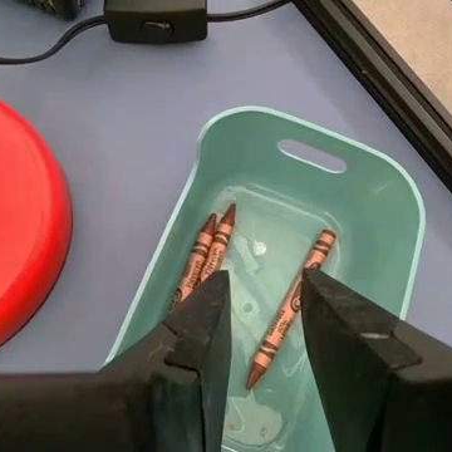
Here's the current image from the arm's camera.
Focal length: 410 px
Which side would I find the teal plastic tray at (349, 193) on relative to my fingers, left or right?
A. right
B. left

A

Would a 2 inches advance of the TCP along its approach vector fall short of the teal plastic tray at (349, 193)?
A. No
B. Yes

B

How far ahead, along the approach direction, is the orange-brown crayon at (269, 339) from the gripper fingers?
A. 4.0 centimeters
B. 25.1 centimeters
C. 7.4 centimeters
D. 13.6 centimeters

C

